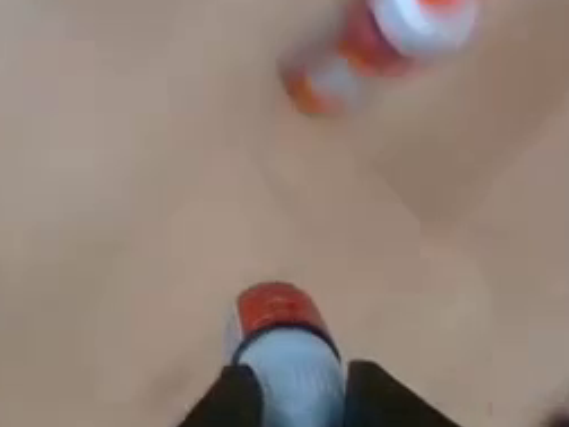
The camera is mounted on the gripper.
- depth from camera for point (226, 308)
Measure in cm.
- 30.0 cm
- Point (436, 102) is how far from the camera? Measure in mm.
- 338 mm
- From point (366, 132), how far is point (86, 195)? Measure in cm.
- 12.4 cm
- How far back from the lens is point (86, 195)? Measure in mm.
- 284 mm
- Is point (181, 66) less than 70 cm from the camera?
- yes
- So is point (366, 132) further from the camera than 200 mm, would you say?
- yes
